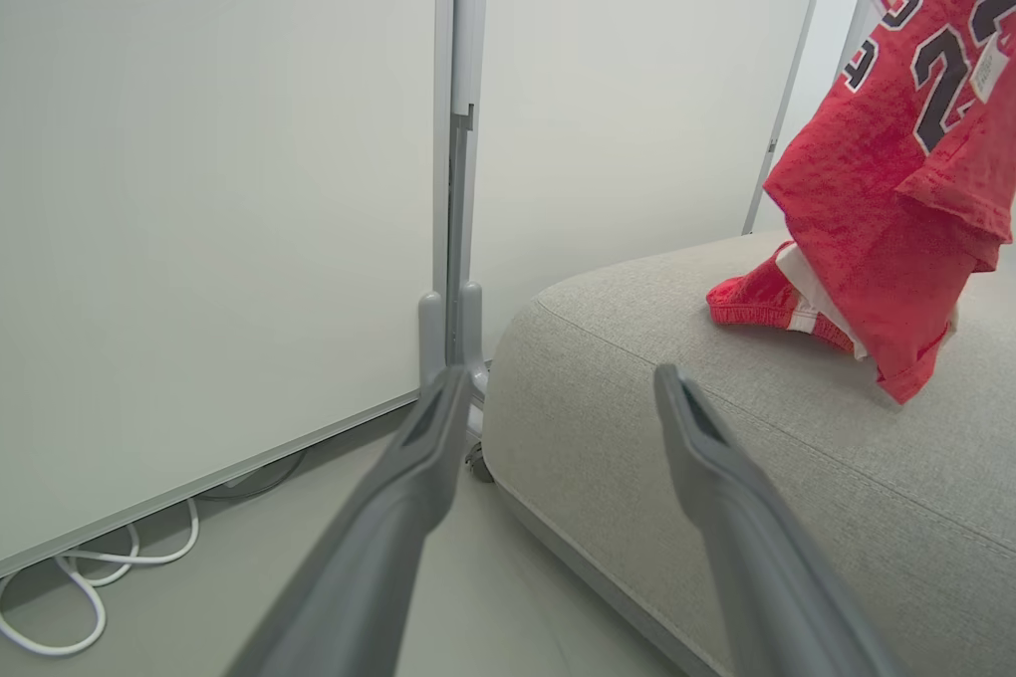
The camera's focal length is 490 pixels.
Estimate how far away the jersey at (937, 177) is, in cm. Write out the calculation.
Actual span ~ 13.0 cm
Opposite edges: (815, 115), (1010, 215)
Span in the image = sqrt((1010 - 815)**2 + (215 - 115)**2) = 219 px
Distance = focal length * actual span / span in the image = 490 * 13.0 / 219 = 29.1 cm
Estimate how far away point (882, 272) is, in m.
0.320
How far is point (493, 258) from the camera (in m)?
0.811
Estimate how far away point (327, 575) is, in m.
0.060
